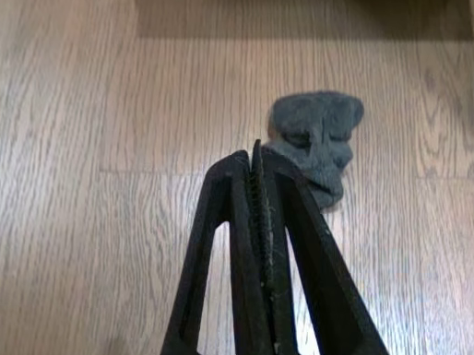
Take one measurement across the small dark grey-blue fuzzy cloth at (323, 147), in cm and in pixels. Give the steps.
True size: about 9.1 cm
Edges: (276, 136), (352, 155)
Size in pixels = sqrt((352 - 276)^2 + (155 - 136)^2) = 78 px
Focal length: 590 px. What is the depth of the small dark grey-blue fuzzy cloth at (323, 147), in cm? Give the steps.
Distance from the camera = focal length * true size / size in pixels = 590 * 9.1 / 78 = 68.8 cm
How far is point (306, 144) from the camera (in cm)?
68.1
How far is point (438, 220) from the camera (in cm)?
68.9
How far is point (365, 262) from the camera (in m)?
0.676
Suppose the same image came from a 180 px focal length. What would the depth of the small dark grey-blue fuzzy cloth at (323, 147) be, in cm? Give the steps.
Distance from the camera = focal length * true size / size in pixels = 180 * 9.1 / 78 = 21.0 cm
